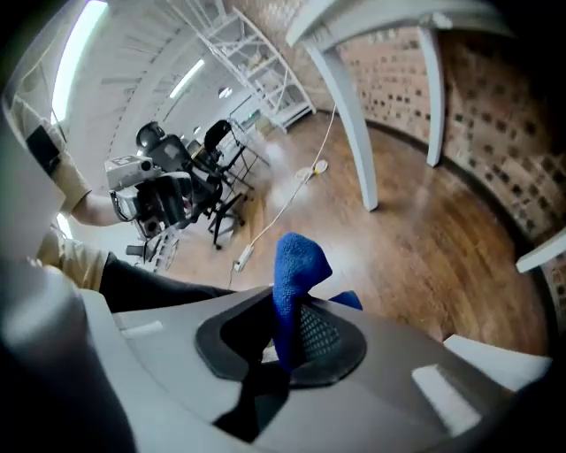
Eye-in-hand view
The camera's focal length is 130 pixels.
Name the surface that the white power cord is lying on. The wooden floor
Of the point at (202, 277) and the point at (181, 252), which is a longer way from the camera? point at (181, 252)
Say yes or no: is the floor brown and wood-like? Yes
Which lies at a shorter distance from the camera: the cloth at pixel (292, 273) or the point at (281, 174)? cloth at pixel (292, 273)
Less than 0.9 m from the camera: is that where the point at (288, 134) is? Nope.
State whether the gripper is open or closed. Closed on a blue cloth
